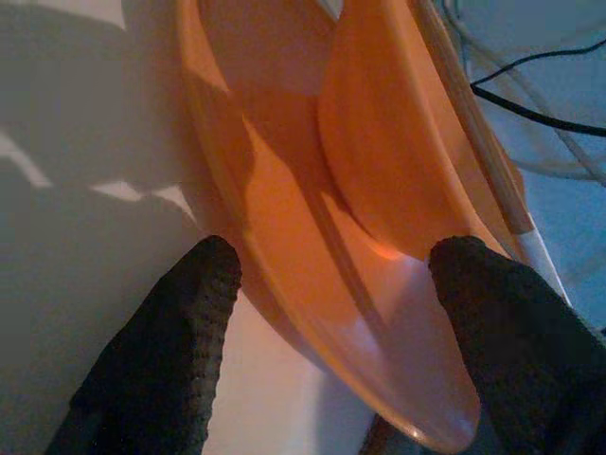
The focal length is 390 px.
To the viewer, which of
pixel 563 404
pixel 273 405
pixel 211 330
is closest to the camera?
pixel 563 404

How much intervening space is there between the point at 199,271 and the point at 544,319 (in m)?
0.07

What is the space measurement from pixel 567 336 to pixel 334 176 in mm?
112

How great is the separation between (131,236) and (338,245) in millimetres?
81

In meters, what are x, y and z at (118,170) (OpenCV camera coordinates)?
(-0.046, -0.014, 0.095)

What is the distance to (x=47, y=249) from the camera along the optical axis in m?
0.08

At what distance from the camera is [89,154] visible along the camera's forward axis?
0.298 feet

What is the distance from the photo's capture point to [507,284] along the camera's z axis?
73 mm

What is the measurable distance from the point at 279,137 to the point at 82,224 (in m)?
0.08

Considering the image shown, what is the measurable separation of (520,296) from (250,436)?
2.81 inches

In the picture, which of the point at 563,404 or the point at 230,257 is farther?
the point at 230,257

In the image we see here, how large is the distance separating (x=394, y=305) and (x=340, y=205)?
0.05 metres

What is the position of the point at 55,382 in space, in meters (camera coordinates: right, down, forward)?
(-0.046, 0.029, 0.071)

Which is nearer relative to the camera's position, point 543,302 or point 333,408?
point 543,302

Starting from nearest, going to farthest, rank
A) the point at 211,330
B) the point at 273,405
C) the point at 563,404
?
the point at 563,404 < the point at 211,330 < the point at 273,405

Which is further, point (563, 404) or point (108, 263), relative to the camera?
point (108, 263)

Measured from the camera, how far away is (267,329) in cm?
11.0

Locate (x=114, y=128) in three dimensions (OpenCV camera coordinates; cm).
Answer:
(-4.9, -2.5, 9.7)

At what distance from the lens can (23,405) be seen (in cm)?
6.7

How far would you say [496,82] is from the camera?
0.39 meters

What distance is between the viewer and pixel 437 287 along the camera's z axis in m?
0.10

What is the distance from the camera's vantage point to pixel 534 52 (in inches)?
14.48

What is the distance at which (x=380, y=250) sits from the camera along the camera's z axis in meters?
0.17
